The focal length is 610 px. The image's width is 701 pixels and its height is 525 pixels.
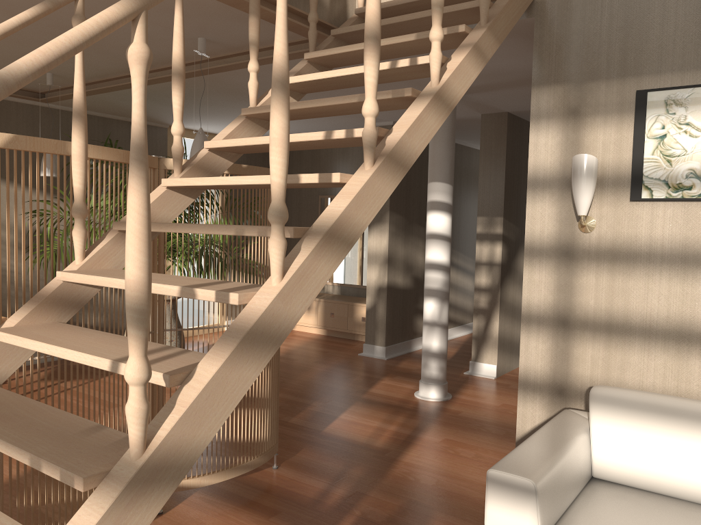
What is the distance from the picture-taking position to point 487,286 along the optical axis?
5.55 m

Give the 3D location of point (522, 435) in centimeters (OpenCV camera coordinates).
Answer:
(87, 88, 307)

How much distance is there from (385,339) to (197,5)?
391cm

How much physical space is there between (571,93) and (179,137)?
1.81m

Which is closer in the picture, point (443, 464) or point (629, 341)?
point (629, 341)

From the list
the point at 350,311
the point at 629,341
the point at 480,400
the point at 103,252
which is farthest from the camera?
the point at 350,311

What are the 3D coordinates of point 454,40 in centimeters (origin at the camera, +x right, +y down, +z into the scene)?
(45, -96, 263)

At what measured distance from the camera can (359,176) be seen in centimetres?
189

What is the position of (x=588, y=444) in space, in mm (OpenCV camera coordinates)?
(937, 718, 2390)

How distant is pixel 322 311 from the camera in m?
7.32

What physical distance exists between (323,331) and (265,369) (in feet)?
14.1

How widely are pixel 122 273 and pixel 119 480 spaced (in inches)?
36.9

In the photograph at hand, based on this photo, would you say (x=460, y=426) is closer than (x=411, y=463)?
No

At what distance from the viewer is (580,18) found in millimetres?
2837

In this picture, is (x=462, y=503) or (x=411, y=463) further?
(x=411, y=463)

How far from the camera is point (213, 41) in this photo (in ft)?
12.3

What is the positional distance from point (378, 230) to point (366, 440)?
9.13 ft

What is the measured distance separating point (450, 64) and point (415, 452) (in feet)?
7.63

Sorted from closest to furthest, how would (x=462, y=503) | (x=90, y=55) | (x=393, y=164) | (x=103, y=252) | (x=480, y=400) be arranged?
(x=393, y=164)
(x=103, y=252)
(x=462, y=503)
(x=90, y=55)
(x=480, y=400)

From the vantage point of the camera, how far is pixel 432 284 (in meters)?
4.75

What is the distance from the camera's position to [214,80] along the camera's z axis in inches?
176

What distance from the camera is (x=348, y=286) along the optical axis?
25.4 ft

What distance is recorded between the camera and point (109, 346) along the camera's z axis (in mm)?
1671
